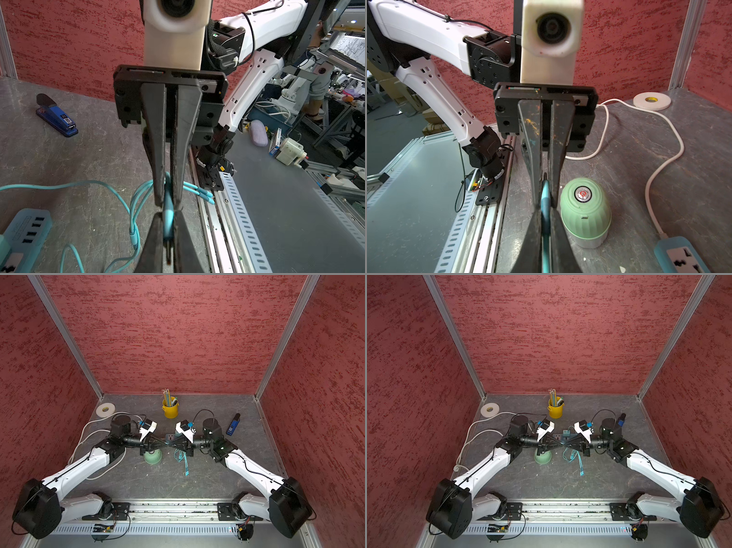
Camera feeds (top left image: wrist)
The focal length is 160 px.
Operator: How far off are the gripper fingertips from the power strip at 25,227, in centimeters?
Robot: 29.3
